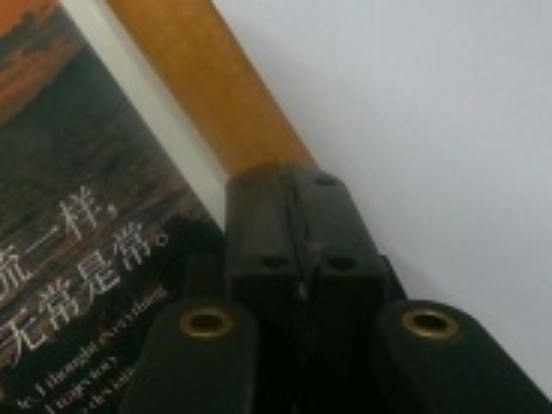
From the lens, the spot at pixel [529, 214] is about 14.8 cm away.
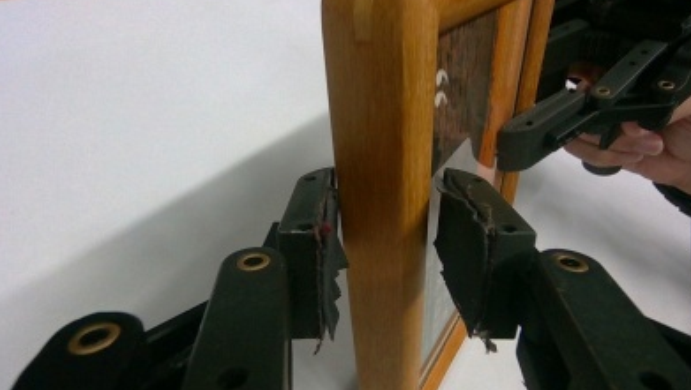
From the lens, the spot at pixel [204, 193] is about 21.4 cm away.
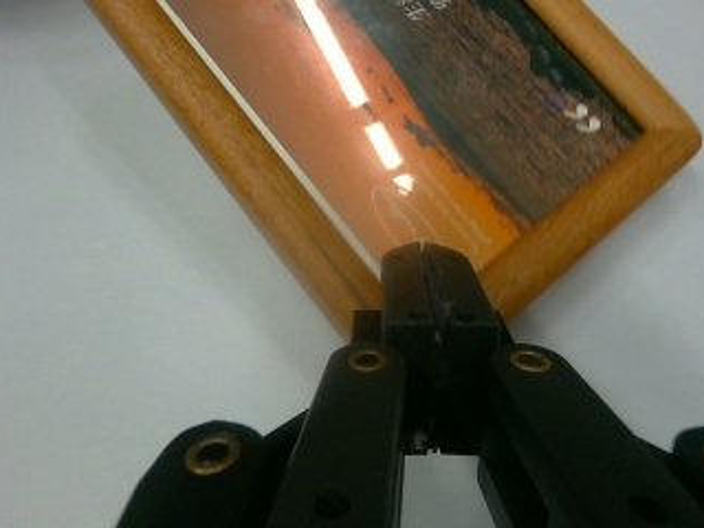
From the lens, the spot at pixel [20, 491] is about 12.4 cm away.
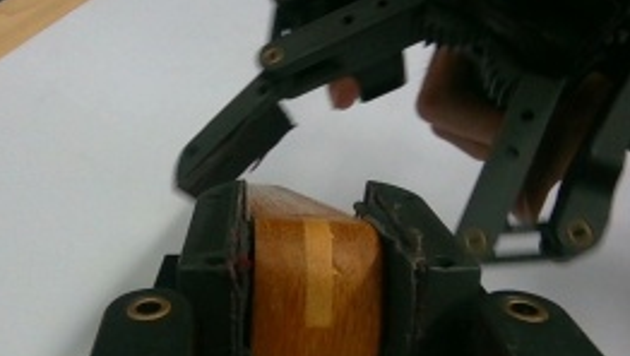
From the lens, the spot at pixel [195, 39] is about 45.5 cm away.
